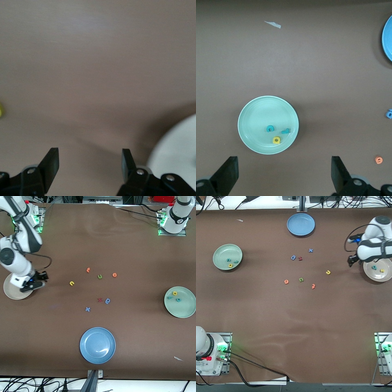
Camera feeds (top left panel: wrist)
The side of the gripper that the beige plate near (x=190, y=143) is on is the right.
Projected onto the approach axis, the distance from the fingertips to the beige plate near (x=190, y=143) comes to 0.039 metres.
